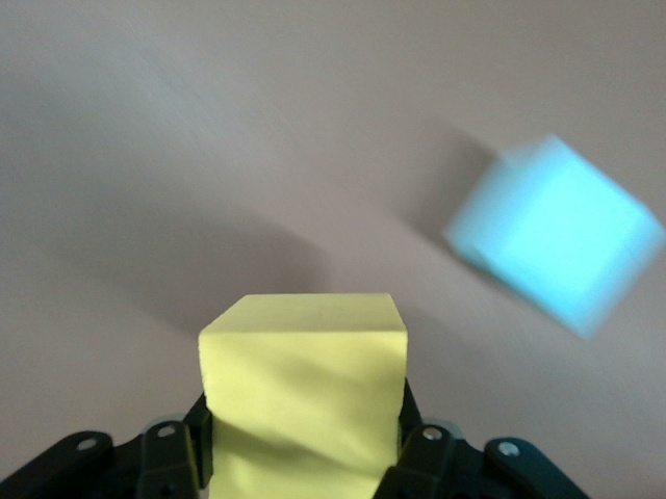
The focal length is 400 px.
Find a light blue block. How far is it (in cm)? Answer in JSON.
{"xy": [557, 234], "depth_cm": 18.5}
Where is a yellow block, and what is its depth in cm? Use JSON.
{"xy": [302, 395], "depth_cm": 11.9}
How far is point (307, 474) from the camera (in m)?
0.12
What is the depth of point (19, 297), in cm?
24.6
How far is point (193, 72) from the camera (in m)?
0.23
